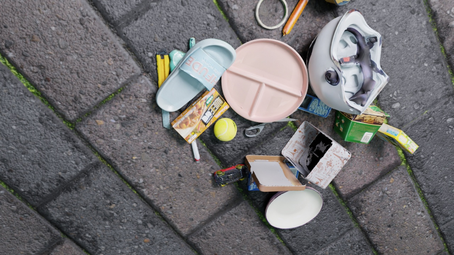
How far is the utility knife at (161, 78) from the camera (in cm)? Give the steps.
Edges: (162, 50), (168, 128)
Actual span across the line of sight ≈ 21.1 cm
Span in pixels = √((168 − 162)² + (128 − 50)²) = 78 px
Focal length ≈ 330 px
Distance = focal length × actual span ÷ span in pixels = 330 × 21.1 ÷ 78 = 89.3 cm
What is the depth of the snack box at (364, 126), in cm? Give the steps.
Edges: (335, 115), (389, 115)
Actual span across the line of sight ≈ 15.9 cm
Span in pixels = 389 − 335 = 54 px
Distance = focal length × actual span ÷ span in pixels = 330 × 15.9 ÷ 54 = 97.2 cm
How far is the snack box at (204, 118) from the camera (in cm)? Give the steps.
Edges: (179, 134), (220, 95)
Actual span across the line of sight ≈ 15.6 cm
Span in pixels = √((220 − 179)² + (134 − 95)²) = 57 px
Distance = focal length × actual span ÷ span in pixels = 330 × 15.6 ÷ 57 = 90.3 cm
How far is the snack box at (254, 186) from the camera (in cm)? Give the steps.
Edges: (247, 186), (298, 172)
Actual span across the line of sight ≈ 16.7 cm
Span in pixels = √((298 − 247)² + (186 − 172)²) = 53 px
Distance = focal length × actual span ÷ span in pixels = 330 × 16.7 ÷ 53 = 104.0 cm
